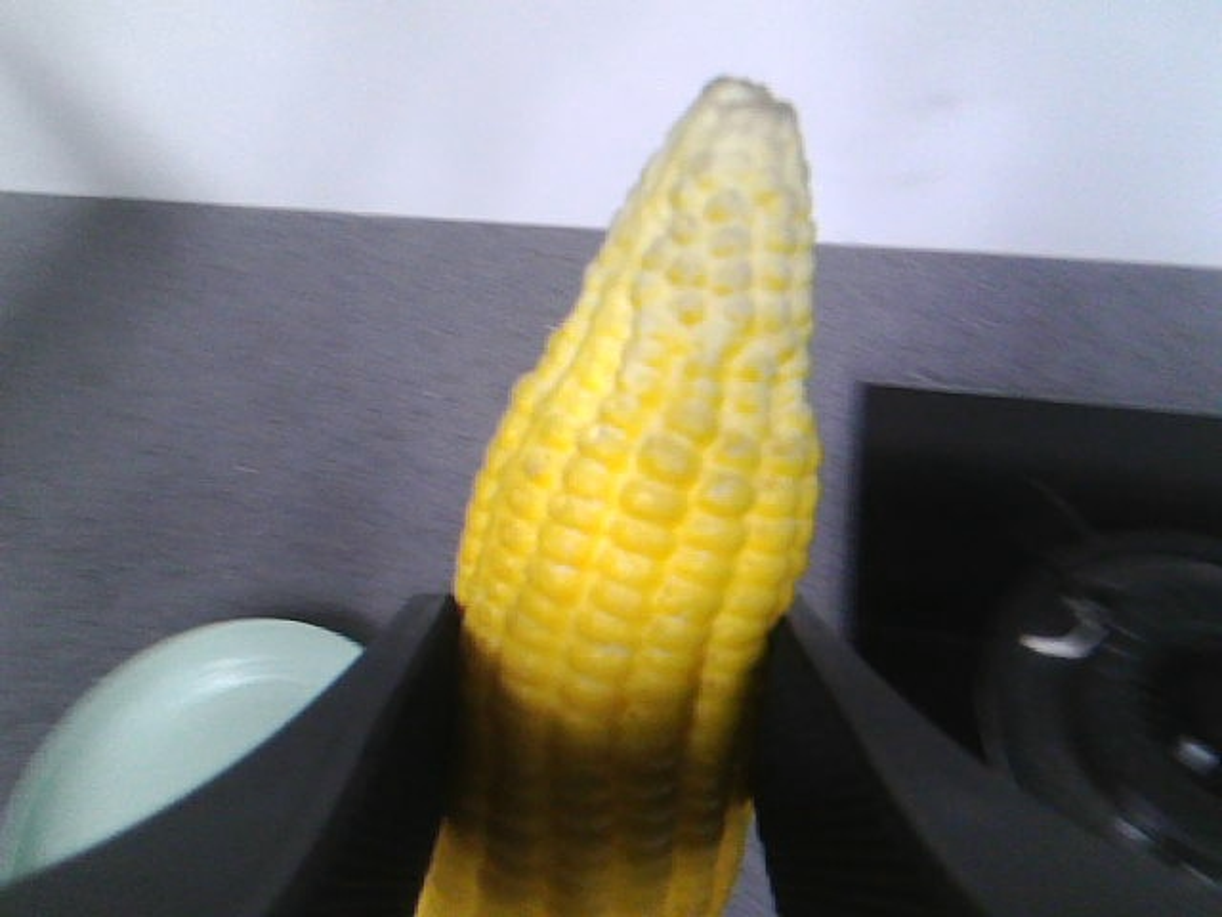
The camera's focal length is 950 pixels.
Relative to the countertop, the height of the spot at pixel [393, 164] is 5.0 centimeters.
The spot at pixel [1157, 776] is 2.9 centimeters above the countertop.
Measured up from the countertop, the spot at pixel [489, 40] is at 14.1 centimeters.
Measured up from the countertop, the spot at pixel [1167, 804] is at 2.8 centimeters.
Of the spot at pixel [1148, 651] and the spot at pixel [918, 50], the spot at pixel [918, 50] is higher.
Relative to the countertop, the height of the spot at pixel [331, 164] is 4.8 centimeters.
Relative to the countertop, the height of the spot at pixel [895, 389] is 0.0 centimeters.
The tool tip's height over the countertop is 31.8 centimeters.
